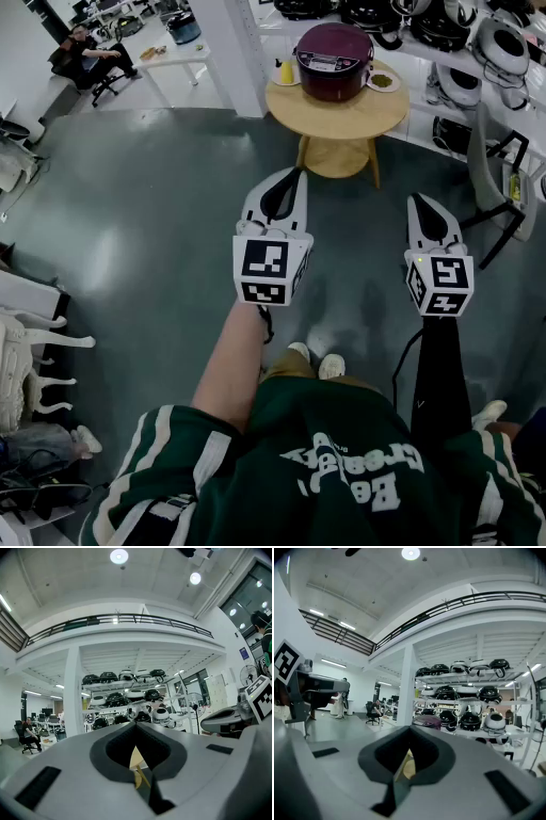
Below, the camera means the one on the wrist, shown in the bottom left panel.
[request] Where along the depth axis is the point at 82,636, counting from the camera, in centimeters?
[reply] 133.2 centimeters
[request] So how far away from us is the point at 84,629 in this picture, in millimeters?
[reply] 1273 millimeters
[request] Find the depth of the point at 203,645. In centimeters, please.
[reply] 195.6 centimeters
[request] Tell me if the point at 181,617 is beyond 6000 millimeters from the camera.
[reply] no
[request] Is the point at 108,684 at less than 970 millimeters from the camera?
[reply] no
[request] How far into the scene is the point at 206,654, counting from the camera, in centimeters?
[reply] 286.2 centimeters
